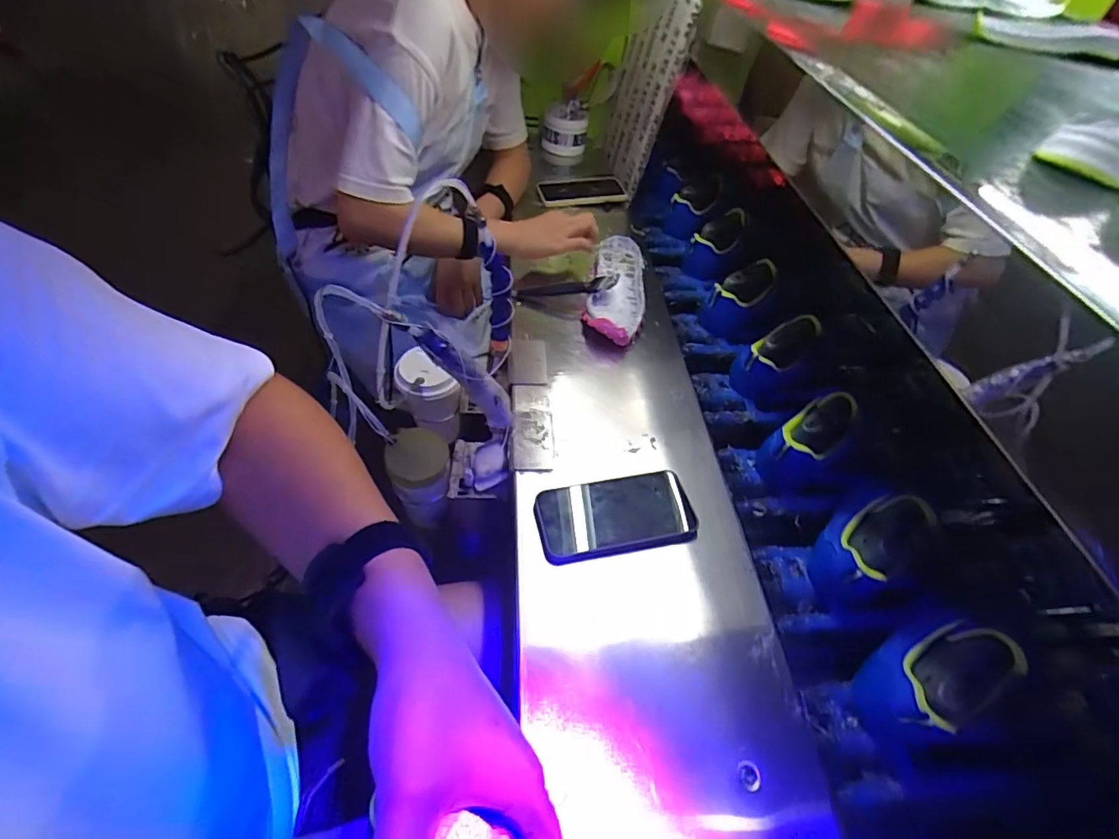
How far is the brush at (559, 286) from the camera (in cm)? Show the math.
Opposite edges: (513, 296), (617, 281)
True span across the view: about 15.7 cm
Span in pixels = sqrt((617 - 513)^2 + (296 - 281)^2) = 105 px
Focal length: about 520 px
Distance = focal length * true span / span in pixels = 520 * 15.7 / 105 = 77.8 cm
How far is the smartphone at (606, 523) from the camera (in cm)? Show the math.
Opposite edges: (538, 530), (688, 503)
True span across the view: about 16.0 cm
Span in pixels = sqrt((688 - 538)^2 + (530 - 503)^2) = 152 px
Distance = focal length * true span / span in pixels = 520 * 16.0 / 152 = 54.7 cm
